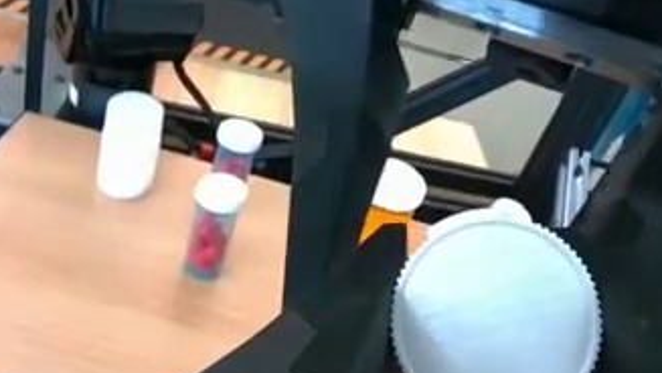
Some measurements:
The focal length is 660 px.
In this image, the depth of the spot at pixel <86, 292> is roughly 15 in.
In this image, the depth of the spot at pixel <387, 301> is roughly 3 in.
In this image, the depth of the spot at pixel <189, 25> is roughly 18 in.
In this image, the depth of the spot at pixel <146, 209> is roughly 17 in.
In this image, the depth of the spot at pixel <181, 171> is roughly 18 in.
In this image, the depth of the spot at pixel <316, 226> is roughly 5 in.
